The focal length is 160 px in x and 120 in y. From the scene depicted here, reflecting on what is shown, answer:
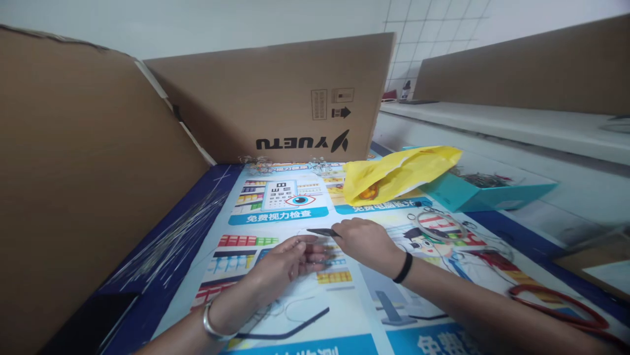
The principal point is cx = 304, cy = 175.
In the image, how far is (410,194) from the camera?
0.440m

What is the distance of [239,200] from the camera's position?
1.522 feet

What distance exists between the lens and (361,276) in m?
0.260

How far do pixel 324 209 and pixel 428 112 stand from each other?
2.006 feet

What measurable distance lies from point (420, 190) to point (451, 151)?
6.21 inches

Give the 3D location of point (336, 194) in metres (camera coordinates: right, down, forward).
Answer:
(0.092, 0.072, 0.454)

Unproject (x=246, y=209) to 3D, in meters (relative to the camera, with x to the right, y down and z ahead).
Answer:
(-0.160, 0.123, 0.426)

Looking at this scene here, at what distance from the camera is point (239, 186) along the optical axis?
1.752ft

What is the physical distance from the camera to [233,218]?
1.310 ft

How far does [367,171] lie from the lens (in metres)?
0.479

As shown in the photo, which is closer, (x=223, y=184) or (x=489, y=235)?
(x=489, y=235)

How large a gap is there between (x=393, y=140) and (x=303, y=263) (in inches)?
33.94

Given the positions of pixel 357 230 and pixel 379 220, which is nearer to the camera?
pixel 357 230

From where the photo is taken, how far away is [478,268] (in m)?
0.259

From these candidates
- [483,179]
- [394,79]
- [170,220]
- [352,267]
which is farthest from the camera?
[394,79]

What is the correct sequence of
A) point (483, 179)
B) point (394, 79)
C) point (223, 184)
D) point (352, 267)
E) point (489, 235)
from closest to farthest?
point (352, 267) → point (489, 235) → point (483, 179) → point (223, 184) → point (394, 79)

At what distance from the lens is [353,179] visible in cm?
47.0

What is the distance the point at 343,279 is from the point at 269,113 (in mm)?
591

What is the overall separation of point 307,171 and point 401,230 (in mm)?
367

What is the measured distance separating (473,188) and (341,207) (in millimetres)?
274

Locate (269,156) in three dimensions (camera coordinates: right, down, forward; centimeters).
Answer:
(-15.3, -10.7, 66.1)

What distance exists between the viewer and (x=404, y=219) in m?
0.358

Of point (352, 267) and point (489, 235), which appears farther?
point (489, 235)
